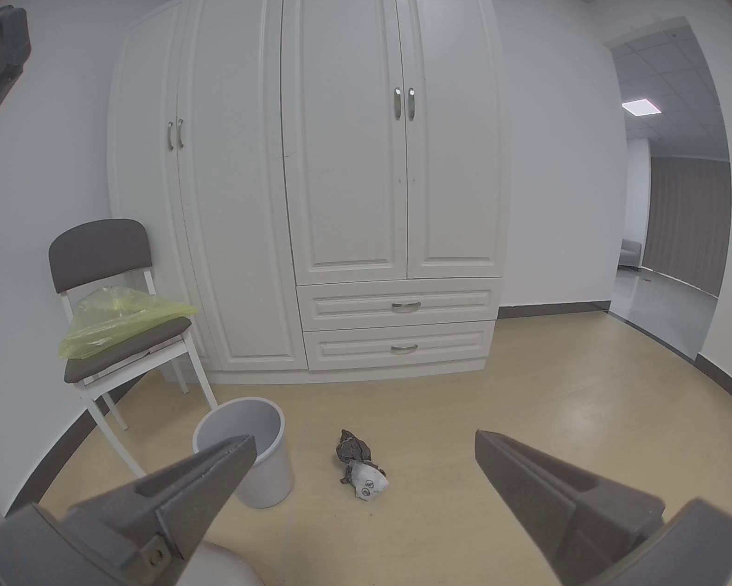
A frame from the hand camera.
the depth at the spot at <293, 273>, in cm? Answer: Approx. 83 cm
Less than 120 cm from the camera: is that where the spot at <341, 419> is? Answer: Yes
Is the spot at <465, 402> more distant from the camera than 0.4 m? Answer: Yes
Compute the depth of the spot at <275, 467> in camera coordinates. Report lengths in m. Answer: Approx. 0.44 m
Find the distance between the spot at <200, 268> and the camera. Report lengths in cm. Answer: Approx. 80 cm
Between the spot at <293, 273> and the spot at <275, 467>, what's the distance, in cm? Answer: Approx. 61 cm
